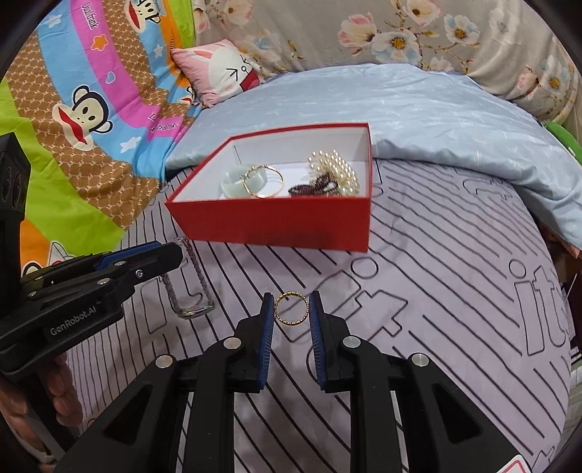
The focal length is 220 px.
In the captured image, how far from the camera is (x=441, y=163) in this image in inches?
10.65

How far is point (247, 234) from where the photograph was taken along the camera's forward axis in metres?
0.236

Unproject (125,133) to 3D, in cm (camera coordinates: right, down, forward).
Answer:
(-46.2, -30.8, 44.1)

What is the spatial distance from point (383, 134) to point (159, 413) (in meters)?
0.371

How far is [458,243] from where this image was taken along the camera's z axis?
0.186 m

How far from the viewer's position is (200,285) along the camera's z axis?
227mm

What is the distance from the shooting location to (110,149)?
0.394m

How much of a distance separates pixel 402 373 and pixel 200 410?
6.6cm

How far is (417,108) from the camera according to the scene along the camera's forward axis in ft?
1.236

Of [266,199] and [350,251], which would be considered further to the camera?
[350,251]

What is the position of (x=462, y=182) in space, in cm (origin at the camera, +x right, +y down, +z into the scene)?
(23.8, -8.8, 24.2)

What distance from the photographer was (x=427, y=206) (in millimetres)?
226

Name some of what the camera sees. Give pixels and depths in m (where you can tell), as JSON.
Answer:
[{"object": "lilac bedspread", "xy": [455, 273], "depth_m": 0.167}, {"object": "watch band", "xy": [189, 287]}, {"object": "thin gold ring", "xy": [291, 309]}, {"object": "colourful monkey blanket", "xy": [73, 109]}]

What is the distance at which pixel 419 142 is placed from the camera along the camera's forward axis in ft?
0.900

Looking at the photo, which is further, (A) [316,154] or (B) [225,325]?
(A) [316,154]

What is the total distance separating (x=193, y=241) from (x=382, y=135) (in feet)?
1.013

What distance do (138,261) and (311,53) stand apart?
111.3 cm

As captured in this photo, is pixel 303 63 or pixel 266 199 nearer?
pixel 266 199
